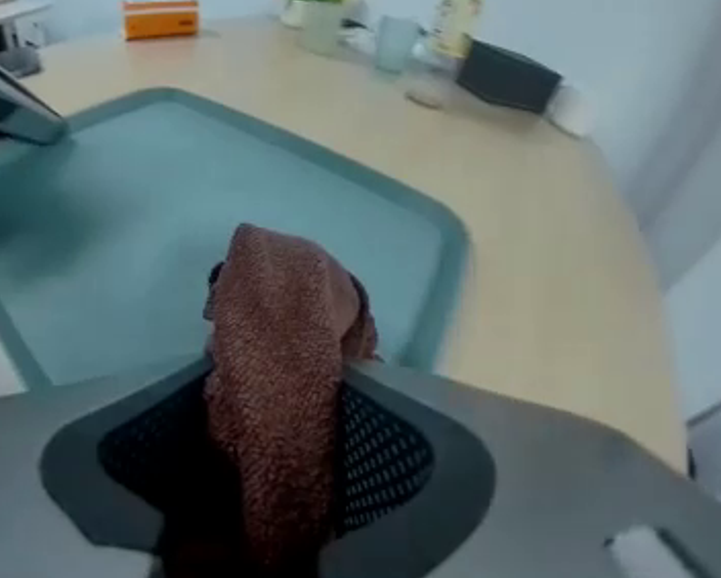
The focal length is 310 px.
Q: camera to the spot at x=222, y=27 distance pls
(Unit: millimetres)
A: Close to 480 mm.
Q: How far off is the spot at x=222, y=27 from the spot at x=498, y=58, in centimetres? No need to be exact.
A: Around 60 cm, point to point.
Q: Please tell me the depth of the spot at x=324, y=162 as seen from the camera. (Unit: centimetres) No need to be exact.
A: Close to 24 cm.
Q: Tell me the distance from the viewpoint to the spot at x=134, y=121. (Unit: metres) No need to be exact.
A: Somewhere near 0.20 m.
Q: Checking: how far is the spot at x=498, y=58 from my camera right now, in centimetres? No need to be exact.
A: Depth: 47 cm.
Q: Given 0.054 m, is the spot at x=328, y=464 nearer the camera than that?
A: nope
